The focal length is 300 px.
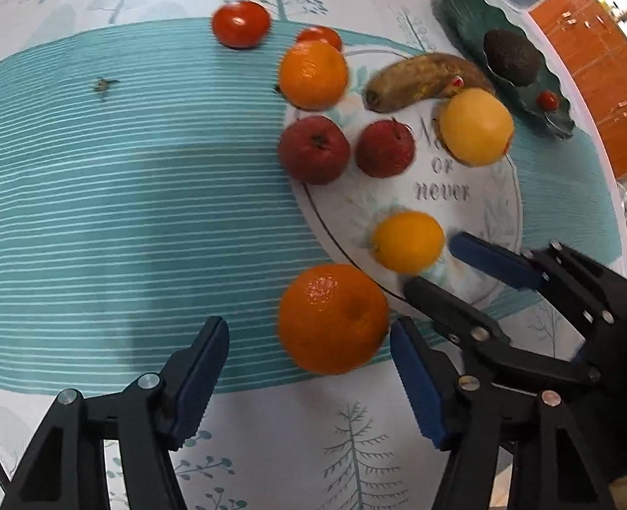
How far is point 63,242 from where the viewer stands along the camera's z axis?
108 millimetres

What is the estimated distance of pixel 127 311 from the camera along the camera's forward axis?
0.12 meters

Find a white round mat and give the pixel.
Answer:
[465, 228]

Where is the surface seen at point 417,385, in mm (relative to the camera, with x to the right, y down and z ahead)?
(34, 43, 87)

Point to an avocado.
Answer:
(512,57)

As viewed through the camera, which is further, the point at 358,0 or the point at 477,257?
the point at 358,0

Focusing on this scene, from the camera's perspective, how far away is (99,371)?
0.10 m

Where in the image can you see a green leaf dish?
(548, 120)

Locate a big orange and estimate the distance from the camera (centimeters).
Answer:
[332,318], 10.4 centimeters

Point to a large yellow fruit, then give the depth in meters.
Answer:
(477,127), 0.153 meters

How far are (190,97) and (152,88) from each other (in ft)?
0.08

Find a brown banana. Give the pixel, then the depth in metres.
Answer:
(426, 81), 0.159 metres

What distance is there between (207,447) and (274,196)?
0.419 feet

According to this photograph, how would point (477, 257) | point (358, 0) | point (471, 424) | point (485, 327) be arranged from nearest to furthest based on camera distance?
point (471, 424), point (485, 327), point (477, 257), point (358, 0)

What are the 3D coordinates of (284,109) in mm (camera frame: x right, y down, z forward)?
(-16, -82, 155)

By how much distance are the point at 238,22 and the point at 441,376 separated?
194 mm

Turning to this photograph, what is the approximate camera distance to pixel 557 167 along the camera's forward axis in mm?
256

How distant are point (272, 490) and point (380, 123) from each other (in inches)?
7.88

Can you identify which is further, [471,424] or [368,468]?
[368,468]

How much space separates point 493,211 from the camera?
19.6cm

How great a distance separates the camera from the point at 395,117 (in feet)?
0.59

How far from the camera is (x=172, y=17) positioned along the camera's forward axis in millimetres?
142

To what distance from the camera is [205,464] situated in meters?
0.11
